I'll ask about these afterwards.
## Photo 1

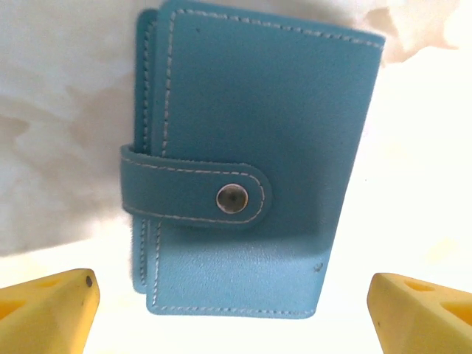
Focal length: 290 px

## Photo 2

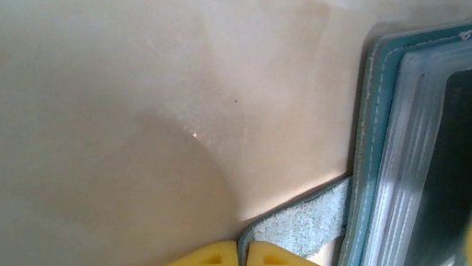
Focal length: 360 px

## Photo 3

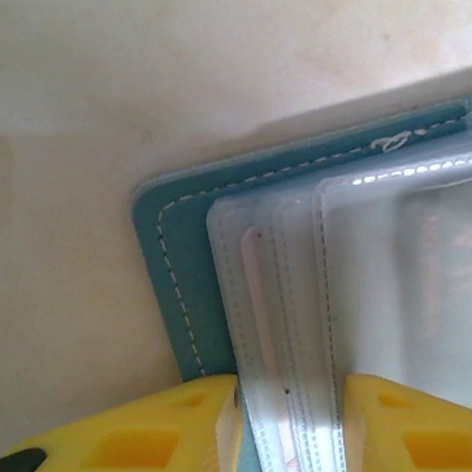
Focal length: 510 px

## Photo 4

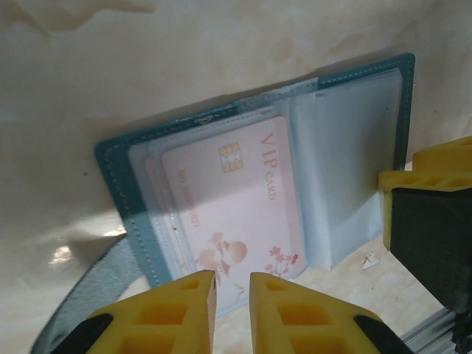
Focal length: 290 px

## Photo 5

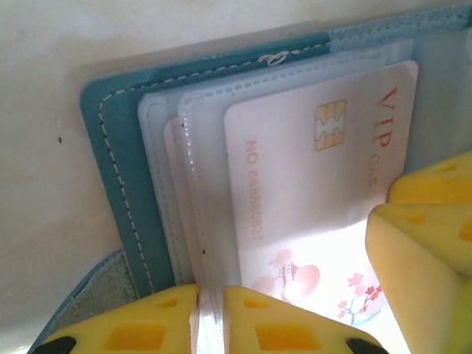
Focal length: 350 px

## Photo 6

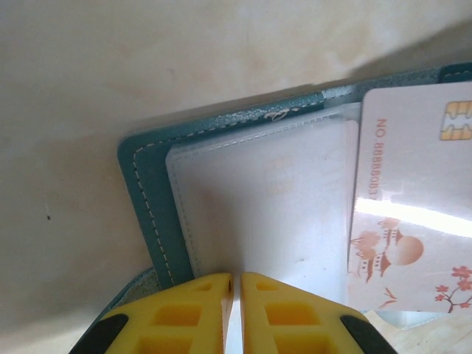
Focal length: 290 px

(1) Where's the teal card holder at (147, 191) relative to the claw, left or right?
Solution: The answer is left.
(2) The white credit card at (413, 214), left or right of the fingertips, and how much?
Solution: I'd say 5.9 centimeters to the right.
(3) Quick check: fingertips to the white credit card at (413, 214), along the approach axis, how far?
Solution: Roughly 1.1 centimeters.
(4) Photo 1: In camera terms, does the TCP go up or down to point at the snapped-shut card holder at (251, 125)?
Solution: That's a move up.
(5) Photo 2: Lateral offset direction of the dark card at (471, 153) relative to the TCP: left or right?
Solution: The answer is right.
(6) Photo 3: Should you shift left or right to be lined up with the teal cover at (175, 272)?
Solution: Left, judging by the image.
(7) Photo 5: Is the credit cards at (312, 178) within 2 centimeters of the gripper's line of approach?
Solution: no
